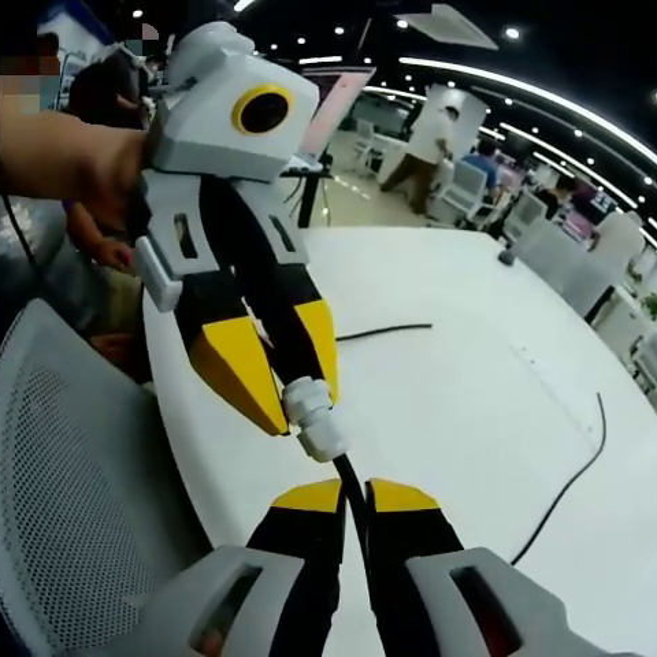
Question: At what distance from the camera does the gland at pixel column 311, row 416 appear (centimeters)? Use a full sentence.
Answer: The gland at pixel column 311, row 416 sits 10.4 cm from the camera.

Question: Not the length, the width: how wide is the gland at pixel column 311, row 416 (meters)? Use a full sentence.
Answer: The width across the gland at pixel column 311, row 416 works out to 0.014 m.

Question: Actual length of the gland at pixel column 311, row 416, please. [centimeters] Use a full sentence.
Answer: The maximum extent of the gland at pixel column 311, row 416 is roughly 3.4 cm.

